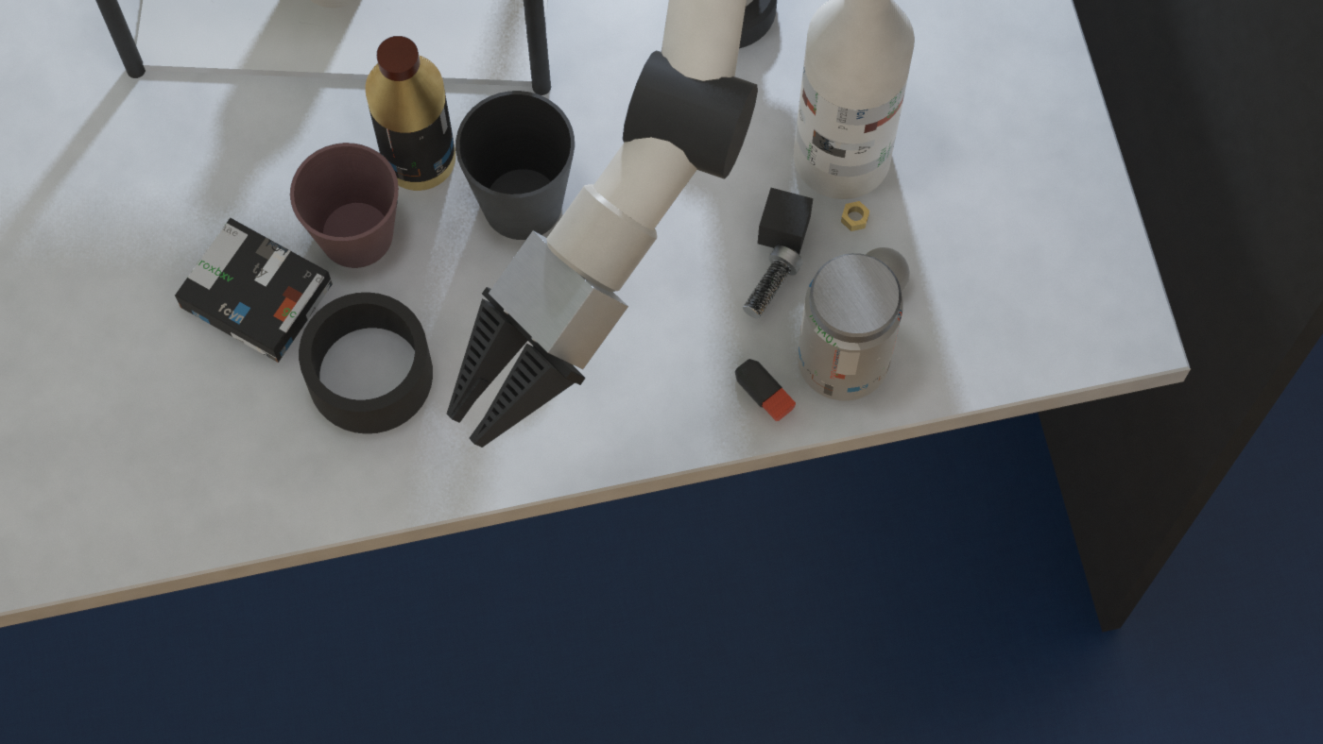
Q1. Hey, which is nearer the camera, the cube located at x=784, y=220 or the surface at x=598, y=586?
A1. The cube located at x=784, y=220.

Q2. So how far away from us is the bottle located at x=410, y=115 in this picture? (in cm)
A2. Approximately 176 centimetres.

Q3. Camera distance of the cup located at x=517, y=160? (in cm)
A3. Approximately 186 centimetres.

Q4. What distance is the surface at x=771, y=21 from the camera at? (in cm)
A4. Approximately 191 centimetres.

